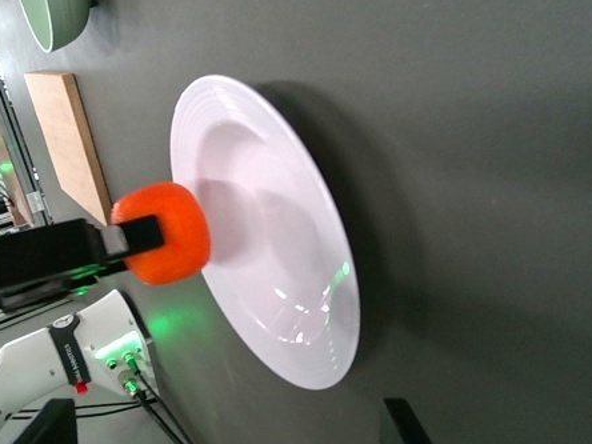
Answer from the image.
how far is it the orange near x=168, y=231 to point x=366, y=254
Roughly 13.8 cm in a straight line.
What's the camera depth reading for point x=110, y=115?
About 62.1 cm from the camera.
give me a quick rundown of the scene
A white plate sits on a dark grey surface, with a black gripper holding a rounded orange object beside it. There's a flat wooden block and part of a green bowl-like object nearby. A white robot arm with green lights and black cables is also in view.
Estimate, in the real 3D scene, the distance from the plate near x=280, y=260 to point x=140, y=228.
They're about 10.1 cm apart.
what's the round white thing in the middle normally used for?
serving food
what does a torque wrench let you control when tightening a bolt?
how much torque is applied
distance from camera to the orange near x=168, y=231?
It's about 35.2 cm away.
